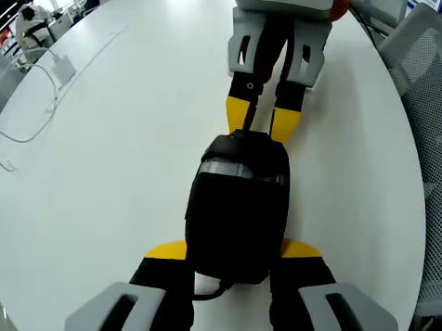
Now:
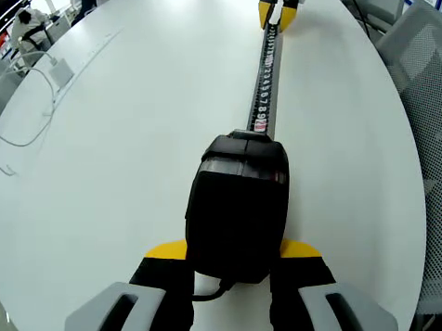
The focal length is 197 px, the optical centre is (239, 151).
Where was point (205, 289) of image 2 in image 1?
[205, 288]
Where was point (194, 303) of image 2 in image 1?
[194, 303]
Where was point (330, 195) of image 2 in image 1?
[330, 196]
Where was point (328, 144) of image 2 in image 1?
[329, 145]
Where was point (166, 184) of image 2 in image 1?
[168, 182]
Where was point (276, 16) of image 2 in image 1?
hidden
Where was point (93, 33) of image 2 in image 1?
[96, 32]
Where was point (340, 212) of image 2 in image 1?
[340, 213]
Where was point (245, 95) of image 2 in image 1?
hidden
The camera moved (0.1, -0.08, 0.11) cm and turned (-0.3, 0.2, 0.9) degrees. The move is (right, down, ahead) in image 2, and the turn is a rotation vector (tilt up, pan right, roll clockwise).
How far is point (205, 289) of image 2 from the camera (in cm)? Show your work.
Same point in image 1: (205, 288)
Lens distortion: too large to triangulate
Depth ≈ 12.3 cm
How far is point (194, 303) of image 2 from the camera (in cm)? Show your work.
Same point in image 1: (194, 303)
Lens distortion: too large to triangulate
Depth ≈ 11.7 cm
